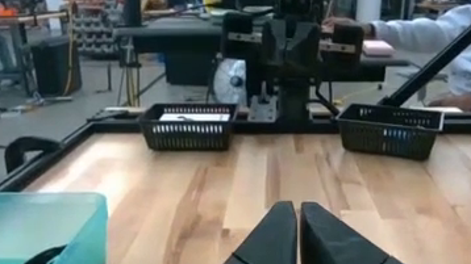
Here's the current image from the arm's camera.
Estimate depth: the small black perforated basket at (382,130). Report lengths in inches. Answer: Roughly 19.2in.
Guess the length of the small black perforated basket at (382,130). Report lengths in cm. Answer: It measures roughly 10.6cm.
